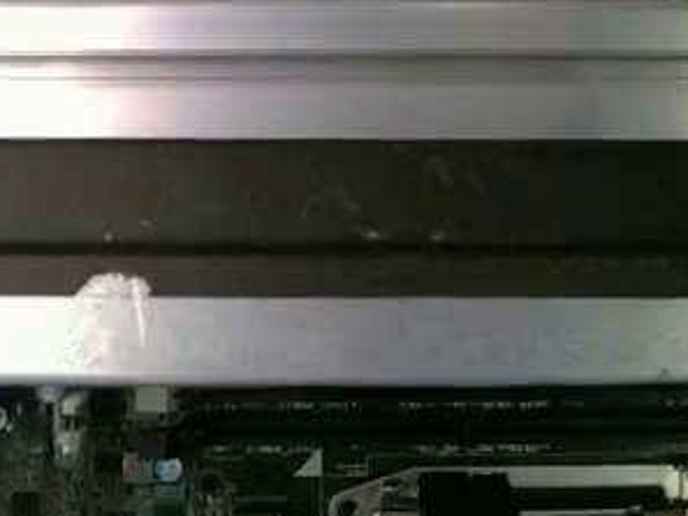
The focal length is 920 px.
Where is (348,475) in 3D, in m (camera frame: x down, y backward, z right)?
(0.050, -0.221, 0.001)

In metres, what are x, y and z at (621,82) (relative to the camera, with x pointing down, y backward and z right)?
(-0.048, -0.244, 0.076)

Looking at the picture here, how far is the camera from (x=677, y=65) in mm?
243

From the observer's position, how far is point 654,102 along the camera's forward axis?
0.244m

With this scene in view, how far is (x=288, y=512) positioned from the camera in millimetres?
222

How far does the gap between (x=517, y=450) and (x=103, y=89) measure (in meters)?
0.142

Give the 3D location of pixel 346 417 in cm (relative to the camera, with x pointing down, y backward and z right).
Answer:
(3.7, -22.0, 0.1)

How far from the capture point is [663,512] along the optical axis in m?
0.213

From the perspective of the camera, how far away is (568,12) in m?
0.243

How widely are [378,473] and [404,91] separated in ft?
0.325

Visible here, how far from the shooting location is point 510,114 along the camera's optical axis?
0.807 feet

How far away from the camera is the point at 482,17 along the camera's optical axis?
244 mm

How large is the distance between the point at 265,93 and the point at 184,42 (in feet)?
0.084

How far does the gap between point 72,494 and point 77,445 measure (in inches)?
0.44

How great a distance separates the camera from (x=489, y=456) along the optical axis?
0.715 ft

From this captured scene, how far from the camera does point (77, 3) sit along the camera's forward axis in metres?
0.247
